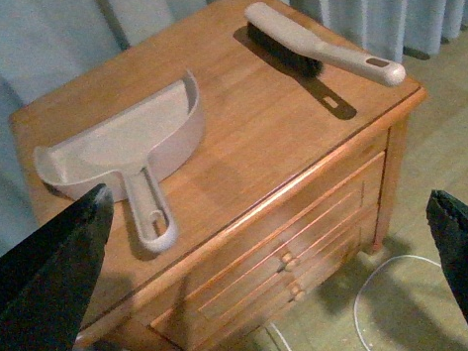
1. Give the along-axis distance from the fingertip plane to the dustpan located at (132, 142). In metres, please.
0.354 m
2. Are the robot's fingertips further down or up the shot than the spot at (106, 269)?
Up
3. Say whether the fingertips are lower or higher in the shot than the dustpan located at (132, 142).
Lower
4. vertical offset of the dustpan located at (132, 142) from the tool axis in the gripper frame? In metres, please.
0.216 m down
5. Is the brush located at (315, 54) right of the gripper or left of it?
Right
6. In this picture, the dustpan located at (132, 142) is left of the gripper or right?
Left
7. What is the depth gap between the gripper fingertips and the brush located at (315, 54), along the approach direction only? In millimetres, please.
360 mm
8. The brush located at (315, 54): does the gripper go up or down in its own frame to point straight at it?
Down
